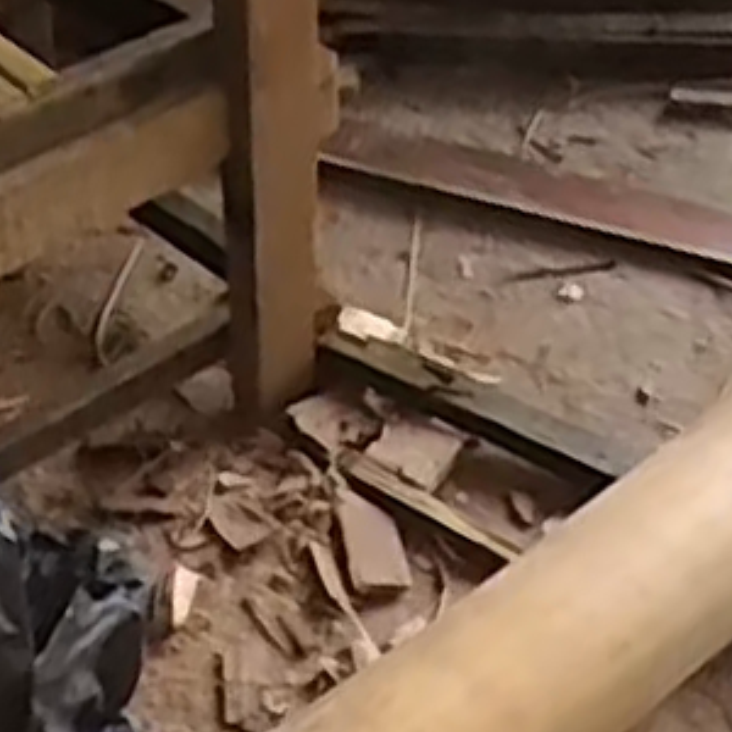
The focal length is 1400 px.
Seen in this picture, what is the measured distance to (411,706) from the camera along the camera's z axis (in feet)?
2.323

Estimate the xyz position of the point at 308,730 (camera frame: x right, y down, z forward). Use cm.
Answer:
(-2.9, 18.6, 70.1)

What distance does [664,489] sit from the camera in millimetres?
837

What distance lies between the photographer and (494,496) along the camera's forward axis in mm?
1013

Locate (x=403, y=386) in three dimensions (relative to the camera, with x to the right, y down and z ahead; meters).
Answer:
(0.028, 0.016, 1.062)

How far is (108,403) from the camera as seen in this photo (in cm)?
97.1

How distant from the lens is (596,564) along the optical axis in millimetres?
789

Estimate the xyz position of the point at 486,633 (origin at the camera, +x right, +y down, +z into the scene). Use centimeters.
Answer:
(6.4, 14.2, 73.9)

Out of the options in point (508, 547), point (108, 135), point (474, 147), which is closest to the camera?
point (108, 135)

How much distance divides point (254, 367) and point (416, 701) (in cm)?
38.7

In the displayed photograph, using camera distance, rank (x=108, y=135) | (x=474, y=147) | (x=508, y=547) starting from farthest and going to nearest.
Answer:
1. (x=474, y=147)
2. (x=508, y=547)
3. (x=108, y=135)

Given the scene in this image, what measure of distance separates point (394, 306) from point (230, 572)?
34.3 cm

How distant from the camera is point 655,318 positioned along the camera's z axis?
1165mm

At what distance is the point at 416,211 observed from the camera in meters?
1.267

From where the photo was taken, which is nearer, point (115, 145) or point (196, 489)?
point (115, 145)

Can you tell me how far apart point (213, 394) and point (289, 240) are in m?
0.181

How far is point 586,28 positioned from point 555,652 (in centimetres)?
82.4

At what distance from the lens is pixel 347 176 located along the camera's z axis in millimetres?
1268

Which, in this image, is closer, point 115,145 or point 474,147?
point 115,145

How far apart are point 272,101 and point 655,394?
39.8cm

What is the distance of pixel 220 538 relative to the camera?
0.983 m

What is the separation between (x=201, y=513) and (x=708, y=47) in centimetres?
73.3

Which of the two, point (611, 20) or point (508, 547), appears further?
point (611, 20)
